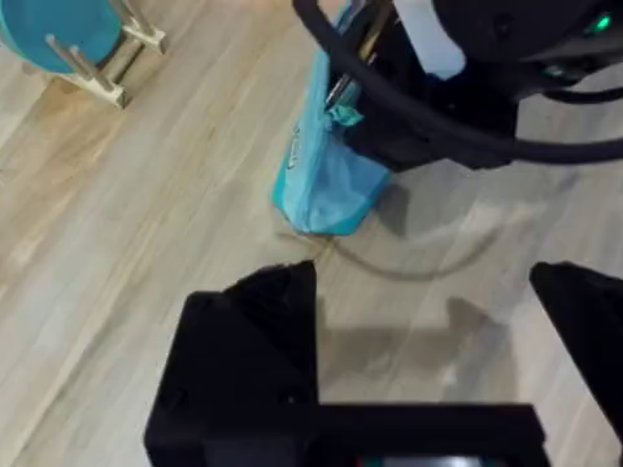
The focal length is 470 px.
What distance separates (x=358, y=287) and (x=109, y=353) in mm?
215

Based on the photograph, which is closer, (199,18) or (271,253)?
(271,253)

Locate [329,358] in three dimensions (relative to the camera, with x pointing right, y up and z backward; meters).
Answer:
(0.014, -0.101, -0.380)

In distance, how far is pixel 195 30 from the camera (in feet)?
1.54

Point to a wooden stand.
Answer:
(96, 81)

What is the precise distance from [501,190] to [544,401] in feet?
0.57

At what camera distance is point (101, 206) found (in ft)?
1.41

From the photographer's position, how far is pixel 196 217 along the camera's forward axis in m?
0.42

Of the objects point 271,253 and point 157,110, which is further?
point 157,110

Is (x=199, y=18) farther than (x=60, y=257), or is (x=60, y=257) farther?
(x=199, y=18)

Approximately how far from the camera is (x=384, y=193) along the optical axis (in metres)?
0.41

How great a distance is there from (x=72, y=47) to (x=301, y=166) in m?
0.21

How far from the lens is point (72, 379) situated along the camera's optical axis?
393 millimetres

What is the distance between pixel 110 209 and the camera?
1.406ft

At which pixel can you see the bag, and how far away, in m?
(322, 182), 0.340 m

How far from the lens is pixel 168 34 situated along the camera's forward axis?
1.544 feet

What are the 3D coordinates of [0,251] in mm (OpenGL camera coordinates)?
(-278, -16, -427)

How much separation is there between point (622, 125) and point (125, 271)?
452 mm

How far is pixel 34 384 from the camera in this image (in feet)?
1.29
